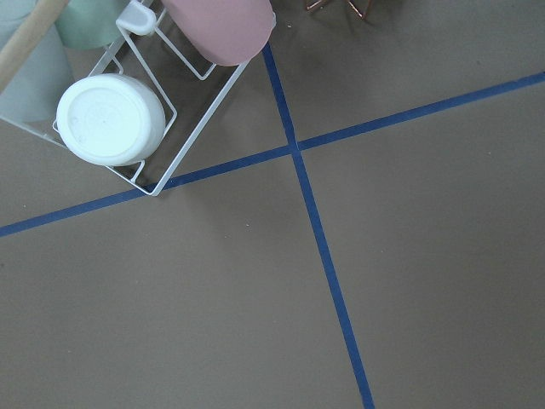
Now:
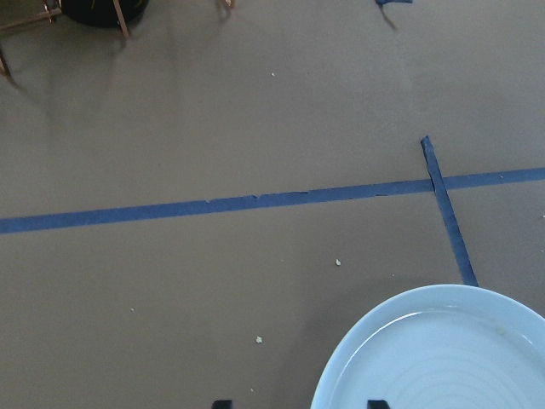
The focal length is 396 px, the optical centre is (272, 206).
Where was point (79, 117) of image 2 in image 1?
[417, 38]
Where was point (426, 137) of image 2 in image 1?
out of view
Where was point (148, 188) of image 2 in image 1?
[475, 78]
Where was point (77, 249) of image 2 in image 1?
[445, 123]
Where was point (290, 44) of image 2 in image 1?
out of view
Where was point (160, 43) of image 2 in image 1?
out of view
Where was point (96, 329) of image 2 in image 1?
[471, 165]
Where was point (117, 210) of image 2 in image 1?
[460, 95]
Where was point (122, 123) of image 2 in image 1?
[445, 38]
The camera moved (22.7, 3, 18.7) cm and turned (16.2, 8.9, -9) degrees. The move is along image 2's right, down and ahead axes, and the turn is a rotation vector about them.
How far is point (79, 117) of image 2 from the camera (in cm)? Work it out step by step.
Same point in image 1: (417, 38)
Lens distortion: small
Without the rotation = (417, 38) rotated by (-16.2, -8.9, 9) degrees = (357, 180)
Shift in x = 357 − 79 = 278 px
Pixels from centre = 357 − 272 = 85 px
Depth = (focal length × move right − pixels from centre × move ahead) / shift = (396 × 22.7 − 85 × 18.7) / 278 = (8989.2 − 1589.5) / 278 = 7399.7 / 278 = 26.6 cm
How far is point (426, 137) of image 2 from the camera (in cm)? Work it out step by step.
Same point in image 1: out of view, so can't triangulate
Depth by eye ≈ 30.0 cm
